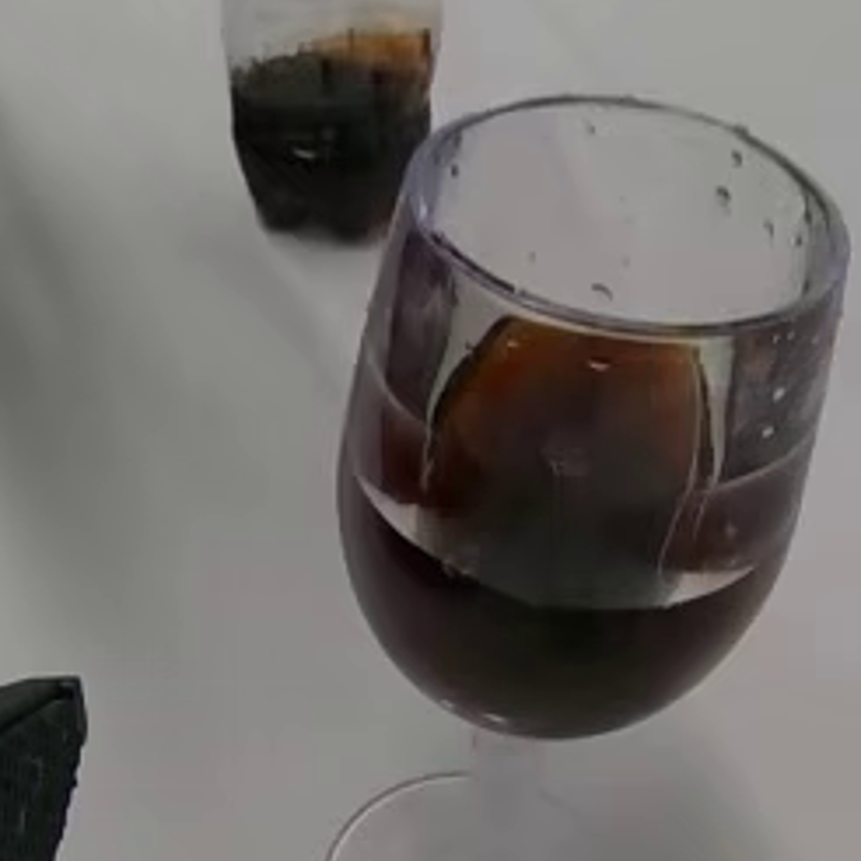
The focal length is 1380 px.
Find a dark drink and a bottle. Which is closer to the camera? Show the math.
Dark drink: pixel (558, 624), depth ~ 18.7 cm
Bottle: pixel (330, 29), depth ~ 40.7 cm
Compare the depths: 18.7 < 40.7
Answer: dark drink
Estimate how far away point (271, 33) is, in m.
0.411
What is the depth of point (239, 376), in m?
0.420
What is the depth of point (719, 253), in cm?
19.2
